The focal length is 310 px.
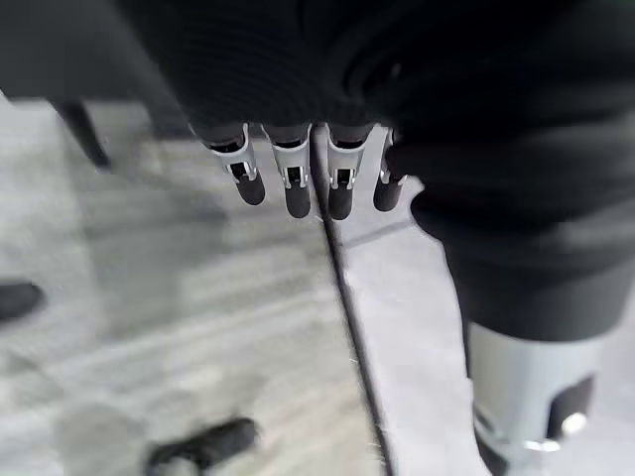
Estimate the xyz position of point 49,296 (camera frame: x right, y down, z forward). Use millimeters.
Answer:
(-422, 61, 475)

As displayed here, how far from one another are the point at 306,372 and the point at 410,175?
2.211ft

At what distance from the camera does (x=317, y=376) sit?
69.3 cm

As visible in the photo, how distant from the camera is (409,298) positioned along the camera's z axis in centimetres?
56.7

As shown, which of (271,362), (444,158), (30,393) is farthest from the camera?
(271,362)

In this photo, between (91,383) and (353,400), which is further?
(353,400)

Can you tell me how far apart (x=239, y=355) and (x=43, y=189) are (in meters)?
0.420

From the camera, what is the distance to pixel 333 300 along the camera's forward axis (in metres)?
0.727

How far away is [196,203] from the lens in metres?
0.594

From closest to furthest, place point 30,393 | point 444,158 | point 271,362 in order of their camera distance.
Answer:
point 444,158, point 30,393, point 271,362

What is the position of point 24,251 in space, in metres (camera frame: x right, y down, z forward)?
(-0.449, -0.007, 0.463)

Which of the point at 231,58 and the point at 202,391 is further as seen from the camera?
the point at 202,391

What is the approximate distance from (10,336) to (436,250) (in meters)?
0.647

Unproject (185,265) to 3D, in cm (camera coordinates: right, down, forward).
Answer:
(-25.8, 1.7, 57.2)

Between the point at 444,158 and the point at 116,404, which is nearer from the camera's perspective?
the point at 444,158

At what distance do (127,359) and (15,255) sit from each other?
8.81 inches

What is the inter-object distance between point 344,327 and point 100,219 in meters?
0.526

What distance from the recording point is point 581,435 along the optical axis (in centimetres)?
36.7

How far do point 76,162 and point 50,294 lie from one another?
8.39 inches

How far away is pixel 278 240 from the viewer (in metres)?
0.668

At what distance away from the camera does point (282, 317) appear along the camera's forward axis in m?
0.659

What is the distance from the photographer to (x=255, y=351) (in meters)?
0.624

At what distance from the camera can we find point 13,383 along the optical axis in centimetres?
44.1
